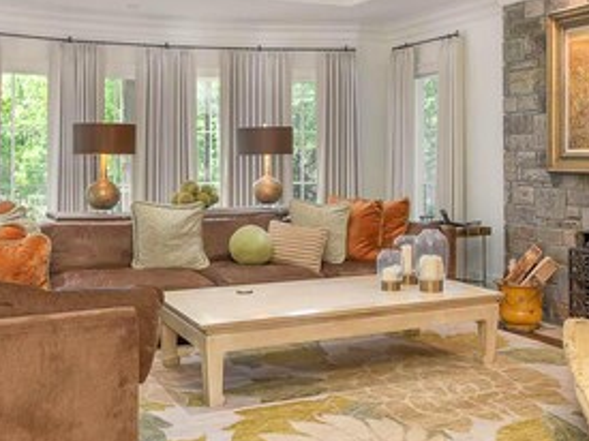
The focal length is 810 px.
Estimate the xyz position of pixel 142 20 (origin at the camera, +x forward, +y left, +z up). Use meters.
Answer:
(7.58, 1.42, 1.89)

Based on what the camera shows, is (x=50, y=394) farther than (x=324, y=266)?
No

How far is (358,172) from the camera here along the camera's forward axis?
8.29 meters

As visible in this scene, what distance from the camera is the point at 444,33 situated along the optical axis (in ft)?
24.0

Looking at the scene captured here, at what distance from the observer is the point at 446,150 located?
7208 millimetres

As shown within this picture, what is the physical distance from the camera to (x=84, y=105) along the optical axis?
292 inches

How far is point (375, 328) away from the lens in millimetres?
4138

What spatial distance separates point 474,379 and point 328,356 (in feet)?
3.08

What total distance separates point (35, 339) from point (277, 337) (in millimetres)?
1431

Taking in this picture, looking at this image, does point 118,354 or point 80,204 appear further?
point 80,204

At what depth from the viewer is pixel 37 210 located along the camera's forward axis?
7.43 metres

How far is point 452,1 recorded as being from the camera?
22.3 feet

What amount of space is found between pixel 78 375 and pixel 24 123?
5040mm

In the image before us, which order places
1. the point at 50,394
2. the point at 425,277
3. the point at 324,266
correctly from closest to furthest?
the point at 50,394 < the point at 425,277 < the point at 324,266

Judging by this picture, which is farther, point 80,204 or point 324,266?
point 80,204

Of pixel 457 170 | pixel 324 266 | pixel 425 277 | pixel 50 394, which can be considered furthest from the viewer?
pixel 457 170

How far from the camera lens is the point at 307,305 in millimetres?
4155

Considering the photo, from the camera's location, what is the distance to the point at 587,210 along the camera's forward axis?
214 inches

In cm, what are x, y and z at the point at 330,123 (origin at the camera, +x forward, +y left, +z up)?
(812, -38, 99)

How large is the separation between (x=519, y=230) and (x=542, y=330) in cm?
93

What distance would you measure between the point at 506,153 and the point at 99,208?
332 cm

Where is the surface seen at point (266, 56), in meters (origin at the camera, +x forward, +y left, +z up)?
(7.98, 0.27, 1.64)

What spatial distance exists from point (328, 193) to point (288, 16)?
1818 mm
